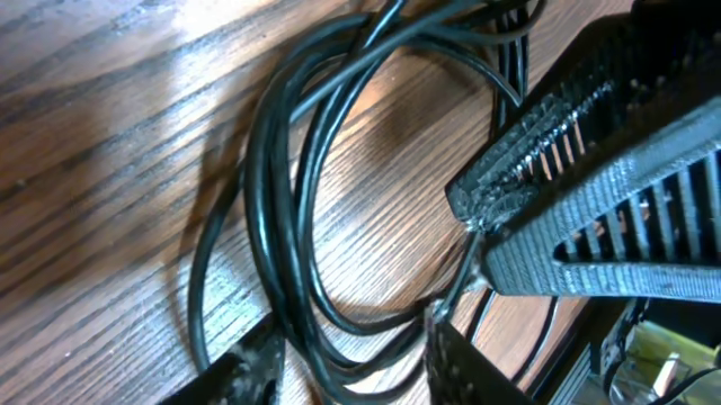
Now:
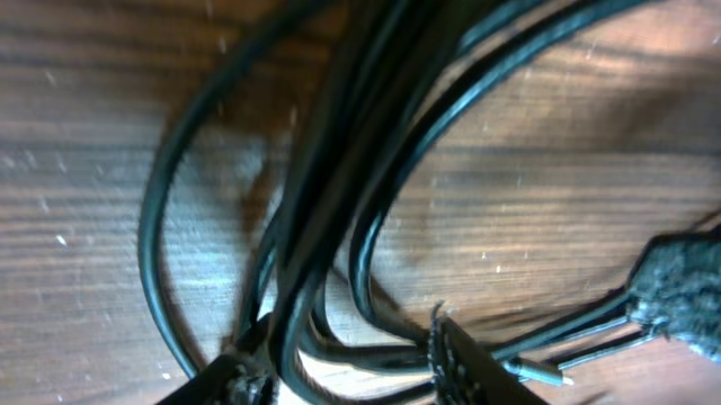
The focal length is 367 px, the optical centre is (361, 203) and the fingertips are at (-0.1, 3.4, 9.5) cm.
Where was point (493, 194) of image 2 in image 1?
[365, 215]
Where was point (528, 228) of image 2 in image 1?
[402, 213]
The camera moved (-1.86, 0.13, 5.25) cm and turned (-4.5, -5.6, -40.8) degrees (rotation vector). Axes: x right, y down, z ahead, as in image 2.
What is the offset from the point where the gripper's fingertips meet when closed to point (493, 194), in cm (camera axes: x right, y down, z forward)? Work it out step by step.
Same point in image 1: (365, 215)
Lens distortion: small
With the camera's turn undone = (365, 215) rotated by (4.5, 5.6, 40.8) degrees = (399, 201)
Parallax in x = 399 − 493 = -94 px
Pixels from centre = 399 − 361 = 38 px
Depth = (focal length × move right − pixels from centre × move ahead) / parallax = (367 × (-1.86) − 38 × 5.25) / (-94) = (-682.62 − 199.5) / (-94) = -882.12 / (-94) = 9.4 cm
Right of the camera = (x − centre x) × depth / focal length = (493 − 361) × 9.4 / 367 = 3.4 cm
Down from the camera = (y − centre y) × depth / focal length = (194 − 203) × 9.4 / 367 = -0.2 cm
From the fingertips = (right, down, depth) − fingertips = (3.4, -0.2, 9.4) − (-0.1, 3.4, 9.5) = (3.5, -3.6, -0.1) cm
Would the fingertips close on that exact spot? no
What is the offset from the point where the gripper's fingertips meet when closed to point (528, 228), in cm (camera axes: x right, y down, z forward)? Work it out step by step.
Same point in image 1: (402, 213)
Lens distortion: small
With the camera's turn undone = (402, 213) rotated by (4.5, 5.6, 40.8) degrees = (429, 223)
Parallax in x = 429 − 528 = -99 px
Pixels from centre = 429 − 361 = 68 px
Depth = (focal length × move right − pixels from centre × move ahead) / parallax = (367 × (-1.86) − 68 × 5.25) / (-99) = (-682.62 − 357) / (-99) = -1039.62 / (-99) = 10.5 cm
Right of the camera = (x − centre x) × depth / focal length = (528 − 361) × 10.5 / 367 = 4.8 cm
Down from the camera = (y − centre y) × depth / focal length = (228 − 203) × 10.5 / 367 = 0.7 cm
From the fingertips = (right, down, depth) − fingertips = (4.8, 0.7, 10.5) − (-0.1, 3.4, 9.5) = (4.9, -2.7, 1.0) cm
Would the fingertips close on that exact spot? no
